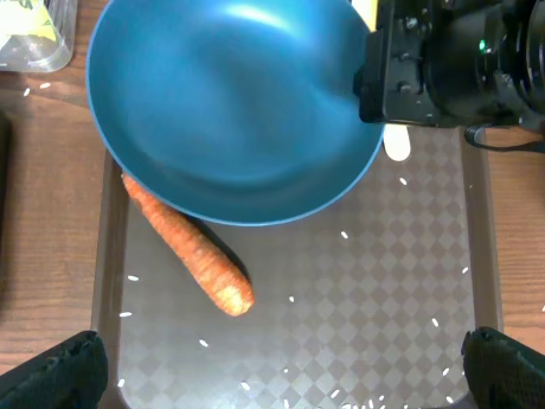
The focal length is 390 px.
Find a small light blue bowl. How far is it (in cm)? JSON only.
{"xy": [225, 102], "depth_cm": 29.7}
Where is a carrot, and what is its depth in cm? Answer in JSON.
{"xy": [223, 282], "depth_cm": 24.8}
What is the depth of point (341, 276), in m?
0.295
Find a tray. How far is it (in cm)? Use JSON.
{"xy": [372, 274], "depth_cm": 30.0}
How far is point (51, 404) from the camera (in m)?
0.077
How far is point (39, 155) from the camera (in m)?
0.271
